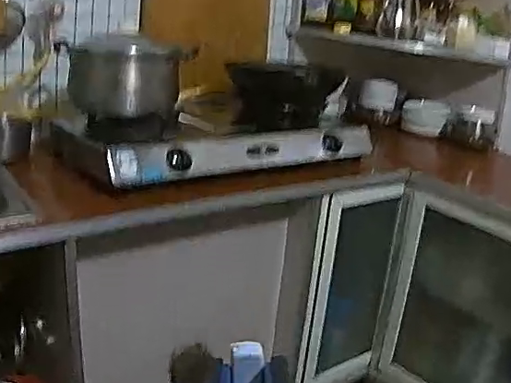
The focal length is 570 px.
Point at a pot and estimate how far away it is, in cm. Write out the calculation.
Location: (124, 75)
Edges: (68, 74), (179, 77)
Apparent span = sqrt((179 - 68)^2 + (77 - 74)^2) = 111 px
Actual span ≈ 23.6 cm
Depth = focal length * actual span / apparent span = 570 * 23.6 / 111 = 121.2 cm
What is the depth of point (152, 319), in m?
1.178
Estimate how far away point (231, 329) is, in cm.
135.4
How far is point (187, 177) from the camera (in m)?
1.108
